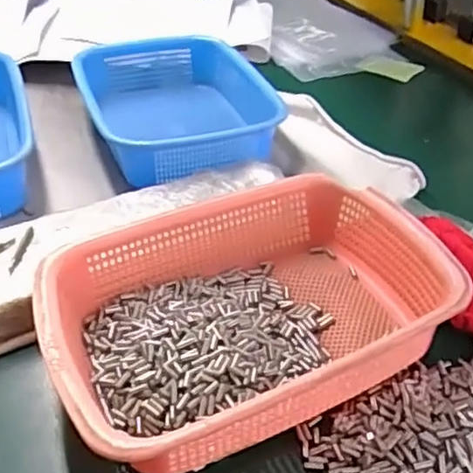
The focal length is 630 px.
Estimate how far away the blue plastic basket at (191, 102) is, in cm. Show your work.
Endpoints: (86, 108), (286, 109)
Physical size ~ 24.5 cm
Size in pixels = sqrt((286 - 86)**2 + (109 - 108)**2) = 200 px
Distance = focal length * physical size / size in pixels = 630 * 24.5 / 200 = 77.2 cm
